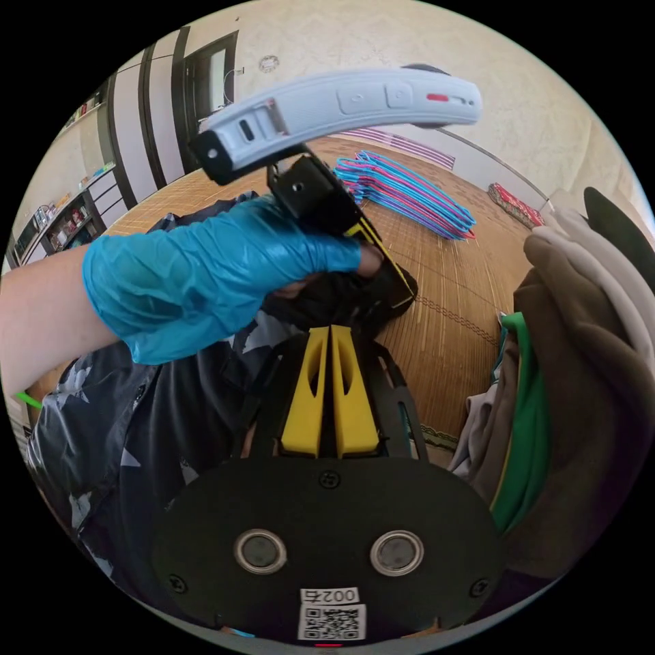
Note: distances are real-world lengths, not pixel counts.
point <432, 190>–point <441, 449> distance: 548 millimeters
point <228, 402> depth estimate: 166 millimeters
nearest pick (point <432, 190>, point <448, 426>): Point <448, 426>
farther from lens, point <441, 449> or point <211, 198>: Point <211, 198>
distance from camera to point <417, 169>: 894 millimeters
point <215, 419> distance from lens: 157 millimeters
Distance (point <417, 169>, point <228, 402>): 1489 millimeters
